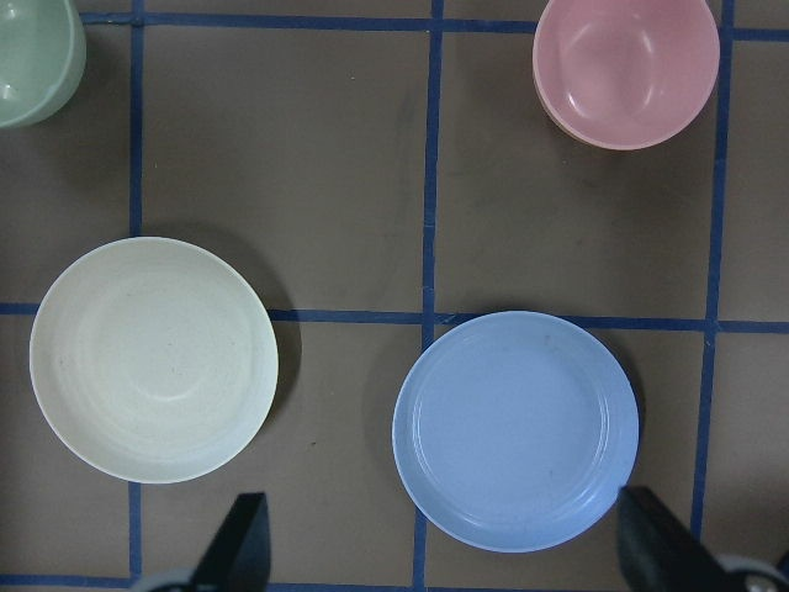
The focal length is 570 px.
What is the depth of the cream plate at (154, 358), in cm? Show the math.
Actual span ~ 20.3 cm
Opposite edges: (154, 237), (154, 484)
Span in pixels = 484 - 237 = 247 px
Distance = focal length * actual span / span in pixels = 570 * 20.3 / 247 = 46.8 cm
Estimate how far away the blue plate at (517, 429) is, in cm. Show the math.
Actual span ~ 20.6 cm
Opposite edges: (460, 542), (569, 323)
Span in pixels = sqrt((569 - 460)**2 + (542 - 323)**2) = 245 px
Distance = focal length * actual span / span in pixels = 570 * 20.6 / 245 = 47.9 cm
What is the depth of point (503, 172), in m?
0.479
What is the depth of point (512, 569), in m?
0.499
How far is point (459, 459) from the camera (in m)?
0.490
